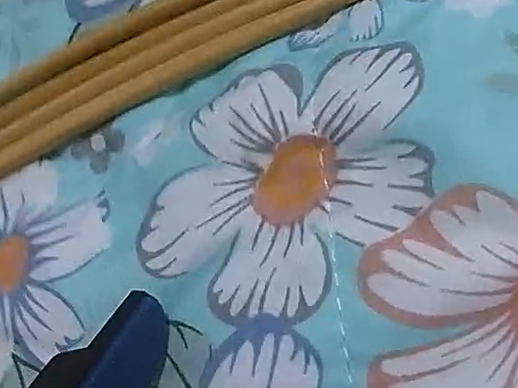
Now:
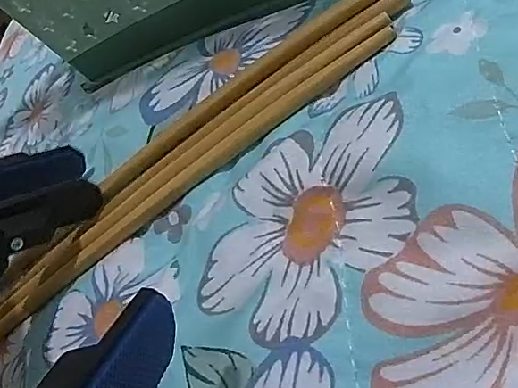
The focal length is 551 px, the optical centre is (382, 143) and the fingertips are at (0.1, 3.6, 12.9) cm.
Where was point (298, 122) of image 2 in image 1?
[276, 53]
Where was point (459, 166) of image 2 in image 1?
[484, 141]
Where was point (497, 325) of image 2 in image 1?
[512, 321]
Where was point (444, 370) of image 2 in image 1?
[452, 367]
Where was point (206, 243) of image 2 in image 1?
[149, 182]
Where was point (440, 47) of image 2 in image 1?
[460, 5]
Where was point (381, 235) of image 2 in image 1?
[384, 204]
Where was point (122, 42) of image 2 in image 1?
out of view
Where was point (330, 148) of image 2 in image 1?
[326, 92]
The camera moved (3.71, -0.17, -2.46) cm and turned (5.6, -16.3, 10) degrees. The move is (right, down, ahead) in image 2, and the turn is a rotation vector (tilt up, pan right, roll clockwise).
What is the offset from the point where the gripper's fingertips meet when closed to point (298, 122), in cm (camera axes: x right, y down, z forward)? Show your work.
Match in image 1: (276, 53)
Lens distortion: small
With the camera's turn undone = (276, 53) rotated by (-5.6, 16.3, -10) degrees = (425, 114)
Shift in x = 425 − 298 = 127 px
Pixels from centre = 425 − 382 = 43 px
Depth = (focal length × move right − pixels from centre × move ahead) / shift = (551 × 3.71 − 43 × (-2.46)) / 127 = (2044.21 − (-105.78)) / 127 = 2149.99 / 127 = 16.9 cm
Right of the camera = (x − centre x) × depth / focal length = (298 − 382) × 16.9 / 551 = -2.6 cm
Down from the camera = (y − centre y) × depth / focal length = (122 − 143) × 16.9 / 551 = -0.6 cm
From the fingertips = (right, down, depth) − fingertips = (-2.6, -0.6, 16.9) − (0.1, 3.6, 12.9) = (-2.7, -4.2, 4.0) cm
If I closed now, would that point be between the fingertips? no
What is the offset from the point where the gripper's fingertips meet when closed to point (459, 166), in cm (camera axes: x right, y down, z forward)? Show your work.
Match in image 1: (484, 141)
Lens distortion: small
With the camera's turn undone = (484, 141) rotated by (-5.6, 16.3, -10) degrees = (663, 163)
Shift in x = 663 − 459 = 204 px
Pixels from centre = 663 − 382 = 281 px
Depth = (focal length × move right − pixels from centre × move ahead) / shift = (551 × 3.71 − 281 × (-2.46)) / 204 = (2044.21 − (-691.26)) / 204 = 2735.47 / 204 = 13.4 cm
Right of the camera = (x − centre x) × depth / focal length = (459 − 382) × 13.4 / 551 = 1.9 cm
Down from the camera = (y − centre y) × depth / focal length = (166 − 143) × 13.4 / 551 = 0.6 cm
From the fingertips = (right, down, depth) − fingertips = (1.9, 0.6, 13.4) − (0.1, 3.6, 12.9) = (1.8, -3.0, 0.5) cm
If I closed now, would that point be between the fingertips? no
